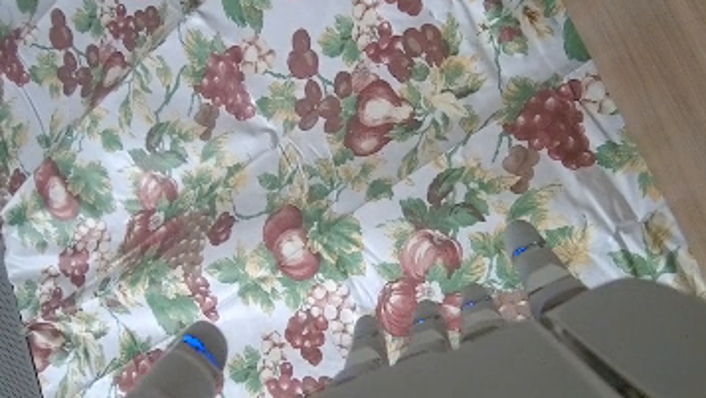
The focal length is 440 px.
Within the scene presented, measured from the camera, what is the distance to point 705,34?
0.282 m

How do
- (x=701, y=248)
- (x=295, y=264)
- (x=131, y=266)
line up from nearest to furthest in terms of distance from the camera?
(x=701, y=248)
(x=295, y=264)
(x=131, y=266)

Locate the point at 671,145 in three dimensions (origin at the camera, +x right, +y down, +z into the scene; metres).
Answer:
(0.256, -0.038, 0.376)

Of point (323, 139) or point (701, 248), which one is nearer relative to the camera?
point (701, 248)

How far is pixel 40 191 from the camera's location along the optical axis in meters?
0.663

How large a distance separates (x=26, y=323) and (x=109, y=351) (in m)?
0.170

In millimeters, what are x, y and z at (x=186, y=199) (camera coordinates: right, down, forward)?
(-241, 2, 625)

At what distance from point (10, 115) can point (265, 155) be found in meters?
0.485

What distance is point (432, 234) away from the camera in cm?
47.6

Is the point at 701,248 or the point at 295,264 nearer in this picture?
the point at 701,248

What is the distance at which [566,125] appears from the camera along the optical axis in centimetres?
47.0

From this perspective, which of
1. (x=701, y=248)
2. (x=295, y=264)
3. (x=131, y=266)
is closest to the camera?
(x=701, y=248)

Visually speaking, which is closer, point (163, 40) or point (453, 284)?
point (453, 284)

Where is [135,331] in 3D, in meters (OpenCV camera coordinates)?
(-0.313, 0.175, 0.604)

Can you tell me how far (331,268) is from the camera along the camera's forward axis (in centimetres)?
51.2

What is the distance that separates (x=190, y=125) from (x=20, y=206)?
0.323 metres

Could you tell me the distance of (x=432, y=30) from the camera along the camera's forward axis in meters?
0.538

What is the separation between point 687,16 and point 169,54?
0.566 meters

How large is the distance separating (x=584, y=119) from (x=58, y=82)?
29.56 inches

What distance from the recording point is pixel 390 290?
50.1 cm

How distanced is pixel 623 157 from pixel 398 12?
28.5cm

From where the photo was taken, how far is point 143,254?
602mm

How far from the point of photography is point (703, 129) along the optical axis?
322 millimetres
